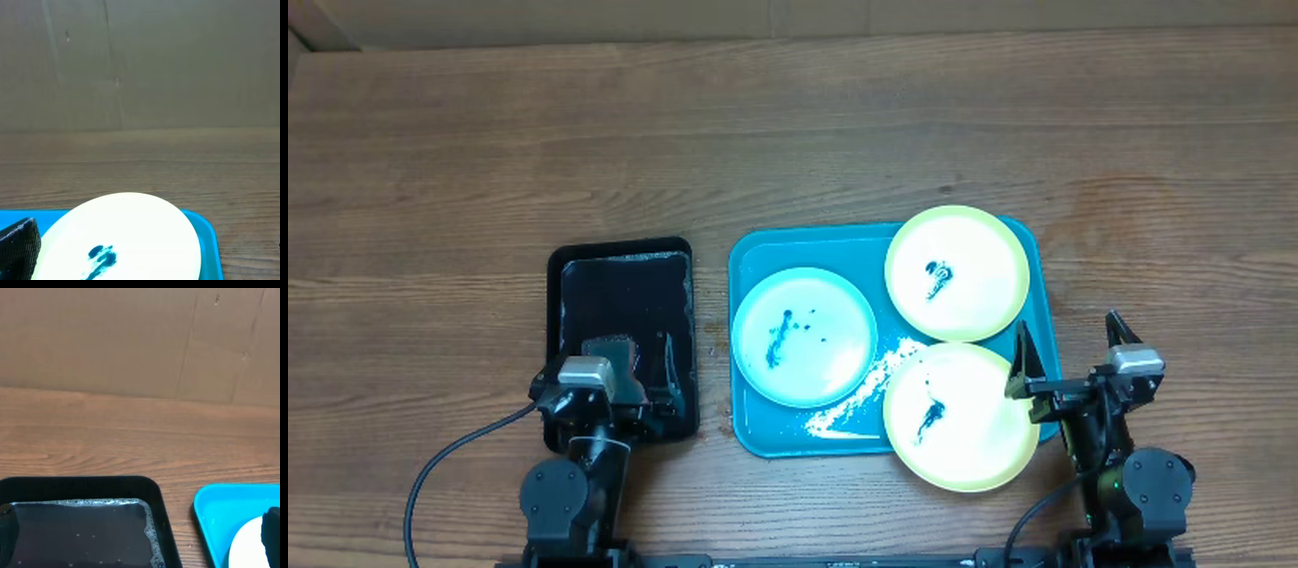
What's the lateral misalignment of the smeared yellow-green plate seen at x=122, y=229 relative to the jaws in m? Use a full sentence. Seen from the wrist camera, the smeared yellow-green plate seen at x=122, y=229 is offset from the fingertips by 0.047 metres left.
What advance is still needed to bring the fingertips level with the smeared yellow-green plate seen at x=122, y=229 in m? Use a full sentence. Depth-wise, along the approach, the smeared yellow-green plate seen at x=122, y=229 lies in front of the fingers by 0.172 metres.
